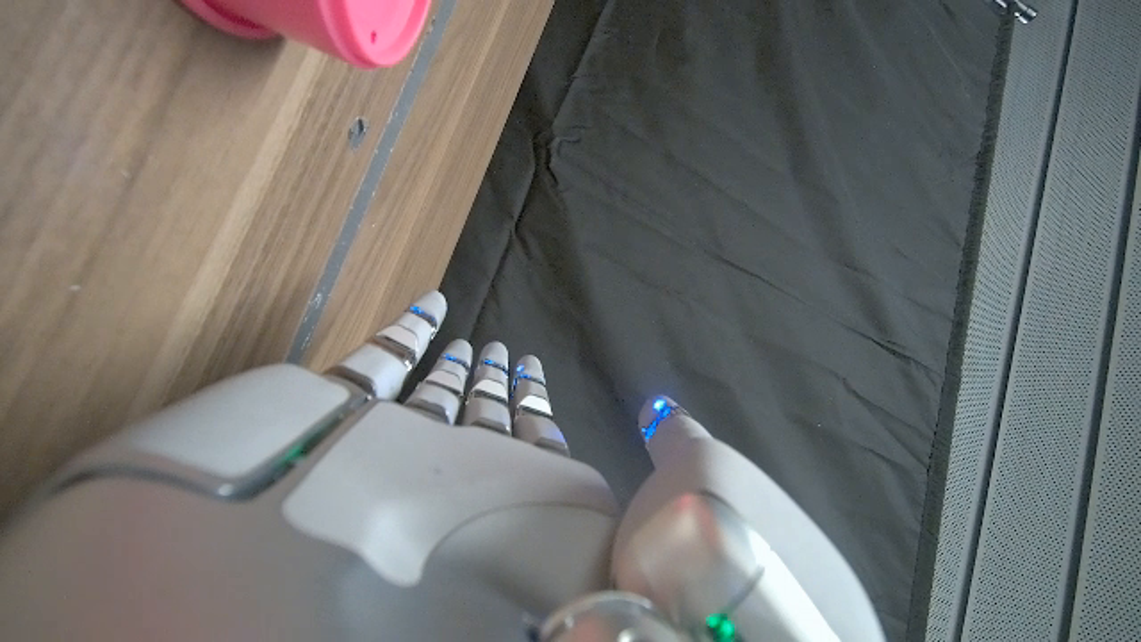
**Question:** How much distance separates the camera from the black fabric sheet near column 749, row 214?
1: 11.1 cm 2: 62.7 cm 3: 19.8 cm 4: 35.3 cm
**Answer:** 2

